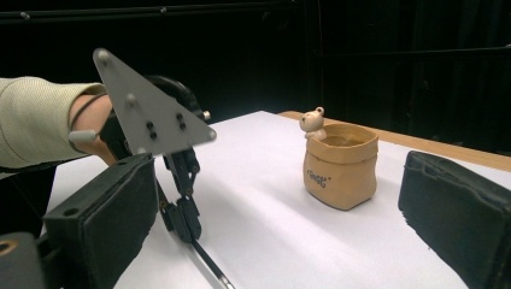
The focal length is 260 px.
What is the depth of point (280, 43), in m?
1.48
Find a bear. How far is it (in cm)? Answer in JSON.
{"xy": [312, 123], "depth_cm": 29.0}
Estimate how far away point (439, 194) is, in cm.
7.2
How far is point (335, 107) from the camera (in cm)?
170.3
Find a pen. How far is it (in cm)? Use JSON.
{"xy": [211, 265], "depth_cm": 22.7}
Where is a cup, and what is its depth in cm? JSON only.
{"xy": [341, 165], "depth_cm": 26.9}
